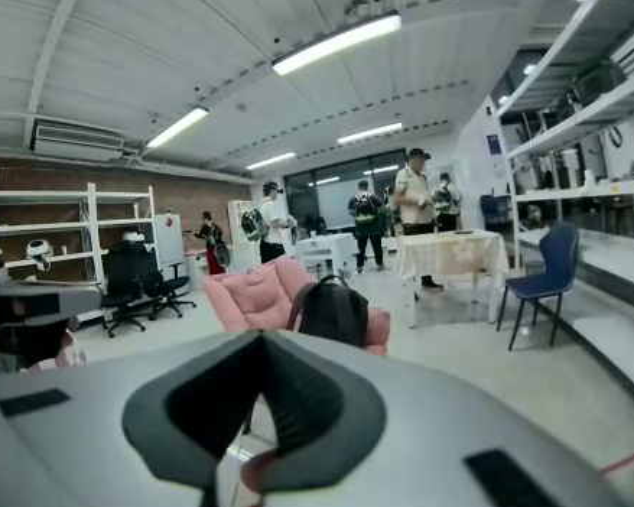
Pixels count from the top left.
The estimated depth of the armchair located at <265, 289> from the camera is 1.14 m.
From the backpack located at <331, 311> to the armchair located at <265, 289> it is 0.40 m.
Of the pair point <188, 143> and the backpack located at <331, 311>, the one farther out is point <188, 143>.
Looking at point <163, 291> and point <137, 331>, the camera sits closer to point <137, 331>.
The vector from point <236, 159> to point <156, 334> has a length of 3.87 m.
